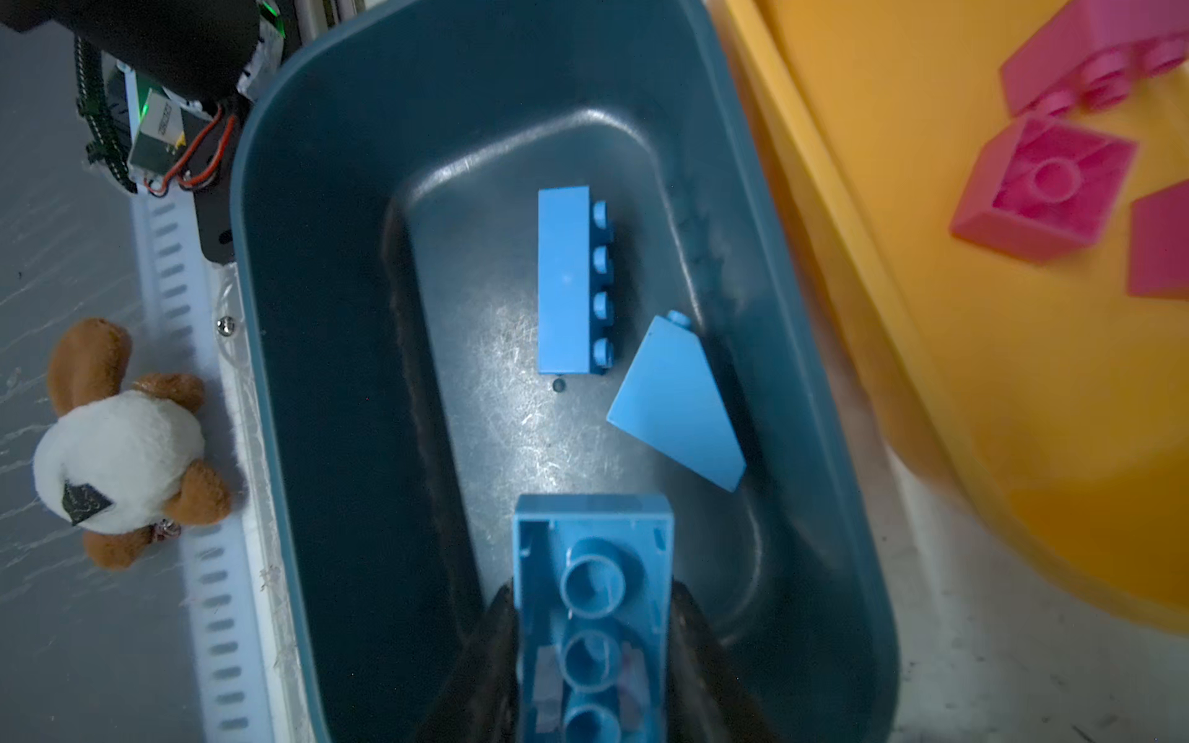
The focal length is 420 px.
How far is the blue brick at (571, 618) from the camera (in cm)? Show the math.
Real size ≈ 3.0 cm
Opposite edges: (517, 618), (669, 618)
Size in pixels = 669 - 517 = 152 px
Distance = focal length × real size / size in pixels = 420 × 3.0 / 152 = 8.3 cm
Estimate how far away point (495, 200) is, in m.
0.191
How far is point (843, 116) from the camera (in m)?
0.166
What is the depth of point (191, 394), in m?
0.203
